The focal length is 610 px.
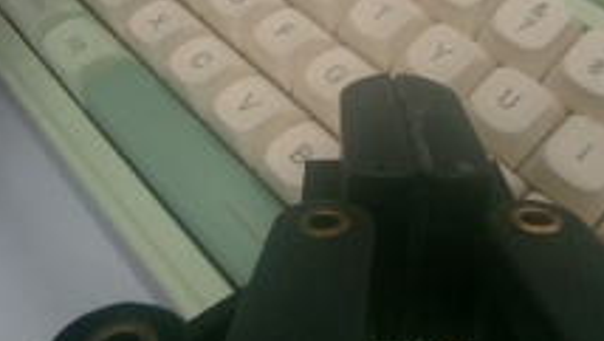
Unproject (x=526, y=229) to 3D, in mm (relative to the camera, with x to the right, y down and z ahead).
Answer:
(27, 7, 72)

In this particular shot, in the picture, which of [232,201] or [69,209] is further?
[69,209]

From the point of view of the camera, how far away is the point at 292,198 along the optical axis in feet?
0.412

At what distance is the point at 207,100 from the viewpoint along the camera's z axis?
14.0 cm

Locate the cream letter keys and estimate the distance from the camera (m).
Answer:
[373, 23], 0.139 m

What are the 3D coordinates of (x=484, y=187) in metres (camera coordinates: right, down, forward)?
(0.024, 0.002, 0.079)

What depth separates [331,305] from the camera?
6.2 cm

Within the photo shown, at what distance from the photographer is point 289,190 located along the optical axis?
12.5 centimetres

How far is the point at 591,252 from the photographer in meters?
0.067

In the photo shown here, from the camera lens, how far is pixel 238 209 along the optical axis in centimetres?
12.7

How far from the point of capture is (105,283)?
0.511 feet

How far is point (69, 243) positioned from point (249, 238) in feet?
0.208

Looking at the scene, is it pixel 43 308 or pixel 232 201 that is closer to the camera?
pixel 232 201

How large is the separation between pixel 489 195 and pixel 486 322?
0.016 m

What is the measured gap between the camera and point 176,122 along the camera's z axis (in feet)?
0.467

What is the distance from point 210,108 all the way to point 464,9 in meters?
0.061

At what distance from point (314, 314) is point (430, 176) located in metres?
0.028

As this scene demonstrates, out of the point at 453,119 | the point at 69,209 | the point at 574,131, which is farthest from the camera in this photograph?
the point at 69,209
